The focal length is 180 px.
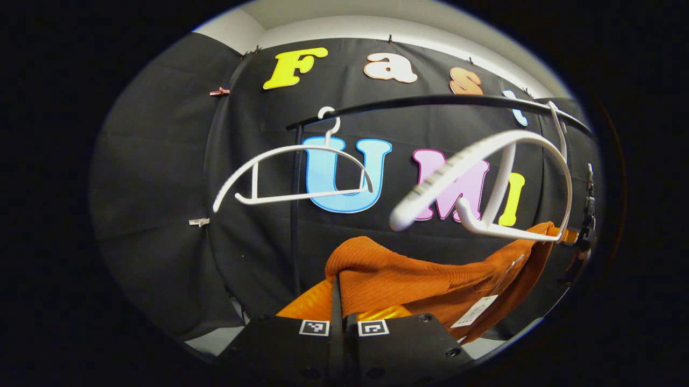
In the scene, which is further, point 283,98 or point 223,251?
point 223,251

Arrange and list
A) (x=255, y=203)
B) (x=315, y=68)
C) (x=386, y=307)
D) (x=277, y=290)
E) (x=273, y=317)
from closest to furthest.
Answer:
(x=273, y=317) → (x=386, y=307) → (x=255, y=203) → (x=315, y=68) → (x=277, y=290)

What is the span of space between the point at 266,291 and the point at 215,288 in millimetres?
345

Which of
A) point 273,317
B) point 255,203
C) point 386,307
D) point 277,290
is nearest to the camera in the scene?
point 273,317

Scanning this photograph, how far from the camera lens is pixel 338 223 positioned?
2.119 ft

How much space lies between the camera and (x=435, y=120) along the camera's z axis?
563 millimetres

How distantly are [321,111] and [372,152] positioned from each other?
342mm

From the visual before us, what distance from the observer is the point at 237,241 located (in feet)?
2.421

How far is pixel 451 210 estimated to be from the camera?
1.884 ft

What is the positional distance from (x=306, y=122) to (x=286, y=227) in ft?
1.665

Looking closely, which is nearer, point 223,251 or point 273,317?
point 273,317

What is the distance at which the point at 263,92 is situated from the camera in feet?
2.050

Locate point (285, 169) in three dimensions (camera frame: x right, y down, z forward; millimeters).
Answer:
(-243, -127, 663)

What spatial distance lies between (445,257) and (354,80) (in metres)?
0.942

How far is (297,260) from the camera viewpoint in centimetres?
45.9

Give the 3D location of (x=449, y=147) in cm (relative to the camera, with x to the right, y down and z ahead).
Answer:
(41.9, -22.2, 56.8)

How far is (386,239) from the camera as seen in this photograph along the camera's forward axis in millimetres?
628

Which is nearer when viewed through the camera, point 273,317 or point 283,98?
point 273,317

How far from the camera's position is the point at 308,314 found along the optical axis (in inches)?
2.82

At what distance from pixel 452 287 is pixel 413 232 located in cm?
53.4

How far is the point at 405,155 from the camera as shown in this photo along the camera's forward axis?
599mm

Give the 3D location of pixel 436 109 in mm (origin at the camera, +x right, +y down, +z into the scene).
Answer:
(384, -410, 555)

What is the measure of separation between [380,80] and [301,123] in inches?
19.16
